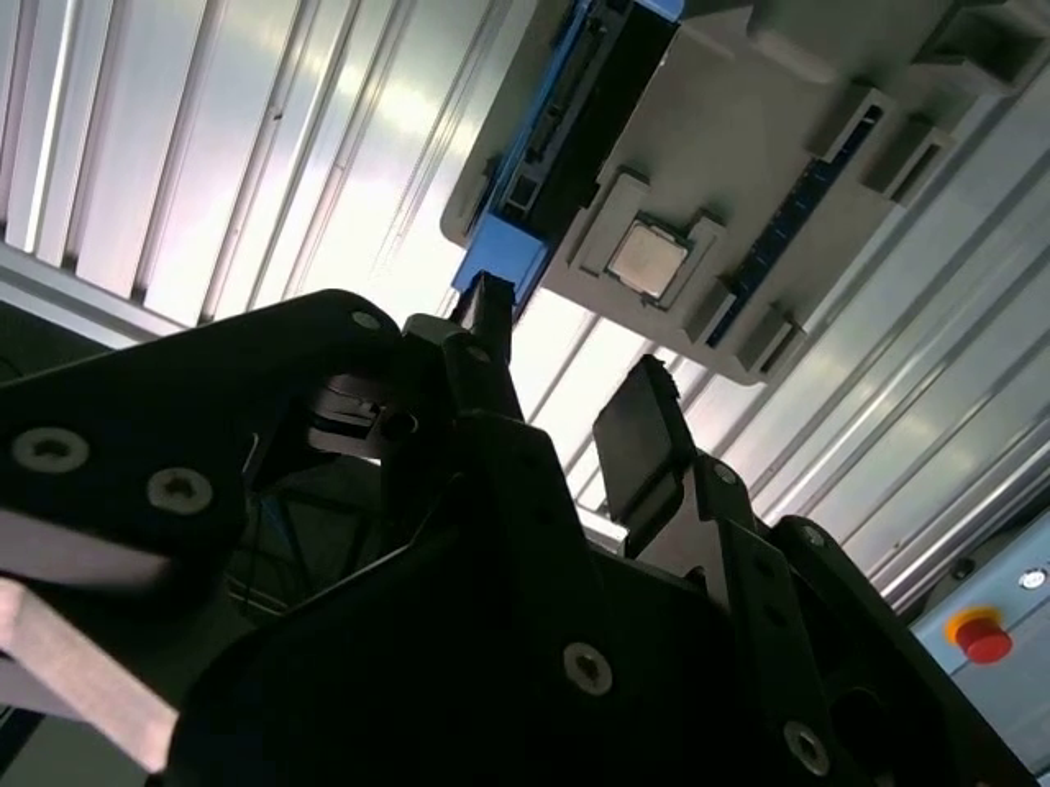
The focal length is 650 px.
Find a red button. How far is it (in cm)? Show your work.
Pixel: (981, 640)
Edges: (965, 653), (999, 629)
Apparent size = √((999 - 965)² + (653 - 629)²) = 42 px
Real size ≈ 2.7 cm
Distance = focal length × real size / apparent size = 650 × 2.7 / 42 = 41.8 cm
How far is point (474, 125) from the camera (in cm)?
32.9
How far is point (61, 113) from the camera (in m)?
0.331
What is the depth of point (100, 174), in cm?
34.6
